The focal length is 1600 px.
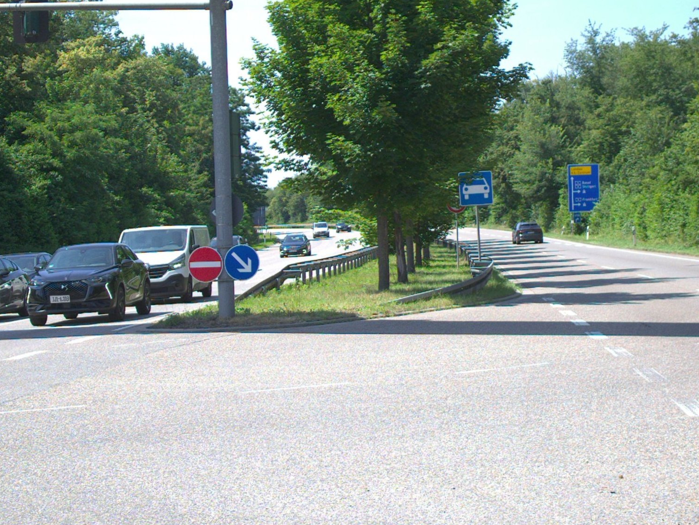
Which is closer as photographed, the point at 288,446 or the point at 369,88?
the point at 288,446

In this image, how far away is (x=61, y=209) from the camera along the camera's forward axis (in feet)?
255

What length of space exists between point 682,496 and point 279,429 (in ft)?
13.7

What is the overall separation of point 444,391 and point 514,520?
22.1ft

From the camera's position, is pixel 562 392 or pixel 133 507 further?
pixel 562 392

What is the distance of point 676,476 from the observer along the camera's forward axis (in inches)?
392

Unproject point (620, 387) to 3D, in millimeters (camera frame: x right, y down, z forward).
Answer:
(2606, 1197, 15424)

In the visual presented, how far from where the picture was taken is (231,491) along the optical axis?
954 centimetres

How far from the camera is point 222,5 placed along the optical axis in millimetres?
26523

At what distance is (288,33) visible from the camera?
35.5 metres

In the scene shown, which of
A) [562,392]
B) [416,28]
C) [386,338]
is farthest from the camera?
[416,28]

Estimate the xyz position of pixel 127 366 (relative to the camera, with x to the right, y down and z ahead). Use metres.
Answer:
(-2.57, 1.20, 18.48)

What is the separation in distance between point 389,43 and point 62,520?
25127 millimetres

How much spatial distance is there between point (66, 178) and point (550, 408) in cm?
6670

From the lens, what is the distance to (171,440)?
11.8 metres

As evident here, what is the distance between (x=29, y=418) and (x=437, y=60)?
20357mm

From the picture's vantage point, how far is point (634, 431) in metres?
12.1

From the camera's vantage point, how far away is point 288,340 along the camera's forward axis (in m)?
22.6

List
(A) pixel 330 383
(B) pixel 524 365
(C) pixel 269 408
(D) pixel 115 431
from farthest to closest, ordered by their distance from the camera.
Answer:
(B) pixel 524 365 > (A) pixel 330 383 > (C) pixel 269 408 > (D) pixel 115 431

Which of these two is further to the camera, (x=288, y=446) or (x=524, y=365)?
(x=524, y=365)

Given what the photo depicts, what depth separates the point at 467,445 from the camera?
11.5 m

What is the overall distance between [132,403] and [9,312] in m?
19.8

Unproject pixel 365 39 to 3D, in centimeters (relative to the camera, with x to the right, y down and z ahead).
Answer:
(32, -436, 3150)
